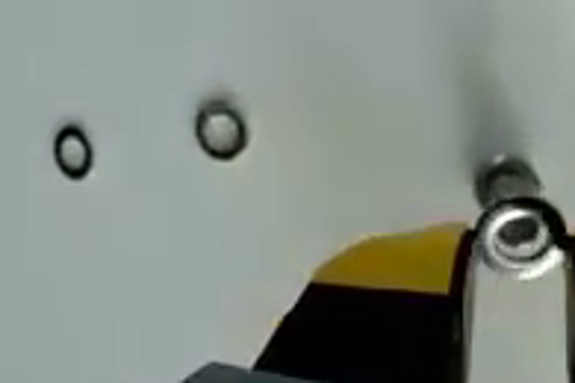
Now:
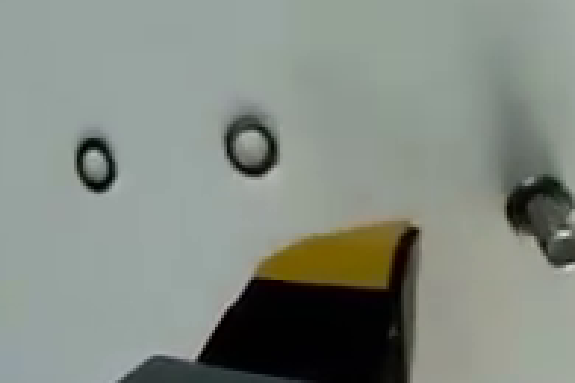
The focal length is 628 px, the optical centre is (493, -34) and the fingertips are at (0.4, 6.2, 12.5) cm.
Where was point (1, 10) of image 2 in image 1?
out of view
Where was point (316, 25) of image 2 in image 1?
[284, 9]
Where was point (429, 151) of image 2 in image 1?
[399, 134]
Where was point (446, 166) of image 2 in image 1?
[415, 149]
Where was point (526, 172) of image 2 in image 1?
[493, 153]
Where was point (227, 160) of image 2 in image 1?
[198, 144]
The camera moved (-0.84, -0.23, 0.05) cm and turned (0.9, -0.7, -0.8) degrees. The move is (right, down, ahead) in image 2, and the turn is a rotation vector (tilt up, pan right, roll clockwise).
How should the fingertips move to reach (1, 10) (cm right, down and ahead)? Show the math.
Same point in image 1: out of view, so can't triangulate
Depth ≈ 18.7 cm
Right of the camera ≈ -19.0 cm
Down from the camera ≈ 1.7 cm
From the fingertips = (right, down, depth) - fingertips = (-19.0, 1.7, 18.7) - (0.4, 6.2, 12.5) = (-19.4, -4.5, 6.2) cm
Would closing now pinch that exact spot? no
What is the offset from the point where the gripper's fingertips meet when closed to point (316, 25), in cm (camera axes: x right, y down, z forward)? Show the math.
Same point in image 1: (284, 9)
Lens distortion: too large to triangulate
Depth ≈ 18.9 cm
Right of the camera ≈ -5.5 cm
Down from the camera ≈ 1.8 cm
From the fingertips = (right, down, depth) - fingertips = (-5.5, 1.8, 18.9) - (0.4, 6.2, 12.5) = (-5.9, -4.4, 6.4) cm
Would closing now pinch that exact spot? no
